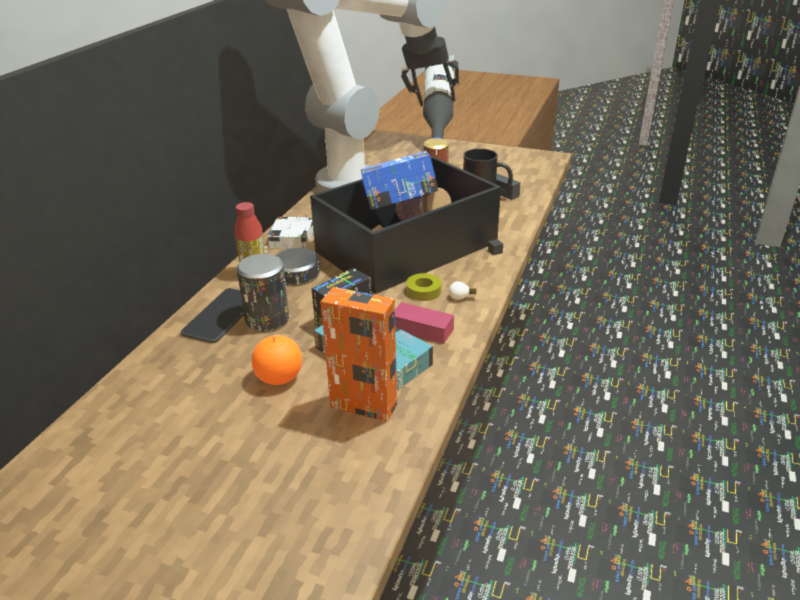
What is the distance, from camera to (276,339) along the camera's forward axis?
1.051m

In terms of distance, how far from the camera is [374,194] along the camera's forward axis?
1326 mm

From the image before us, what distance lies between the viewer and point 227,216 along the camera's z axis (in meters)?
1.626

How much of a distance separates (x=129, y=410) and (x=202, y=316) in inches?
9.07

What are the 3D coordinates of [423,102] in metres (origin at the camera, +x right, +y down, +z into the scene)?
(0.059, -0.496, 1.803)

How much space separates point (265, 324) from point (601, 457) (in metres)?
1.044

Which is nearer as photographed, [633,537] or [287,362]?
[287,362]

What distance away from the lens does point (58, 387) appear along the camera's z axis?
1.225 metres

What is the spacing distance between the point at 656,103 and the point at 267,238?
3.336 meters

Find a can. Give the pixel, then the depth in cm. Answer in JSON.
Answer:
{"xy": [263, 292], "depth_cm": 113.8}

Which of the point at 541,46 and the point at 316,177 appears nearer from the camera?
the point at 316,177

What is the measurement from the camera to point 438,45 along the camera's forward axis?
1645 millimetres

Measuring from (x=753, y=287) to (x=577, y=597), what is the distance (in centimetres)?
145.8

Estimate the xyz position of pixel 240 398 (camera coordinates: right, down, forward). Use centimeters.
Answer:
(-23.2, 14.3, 104.6)

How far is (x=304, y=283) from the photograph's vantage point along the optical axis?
1.303 metres

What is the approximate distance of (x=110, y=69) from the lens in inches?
47.51

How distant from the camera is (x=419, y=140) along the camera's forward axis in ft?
6.225

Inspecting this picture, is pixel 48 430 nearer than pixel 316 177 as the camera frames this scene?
Yes

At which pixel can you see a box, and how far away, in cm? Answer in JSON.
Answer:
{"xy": [360, 352], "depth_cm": 94.8}
